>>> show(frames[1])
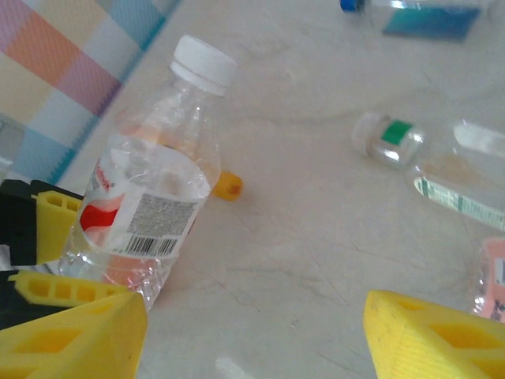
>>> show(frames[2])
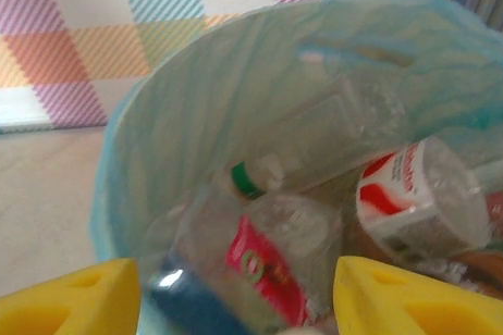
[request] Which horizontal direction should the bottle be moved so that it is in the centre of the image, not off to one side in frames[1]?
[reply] right
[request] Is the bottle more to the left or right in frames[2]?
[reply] right
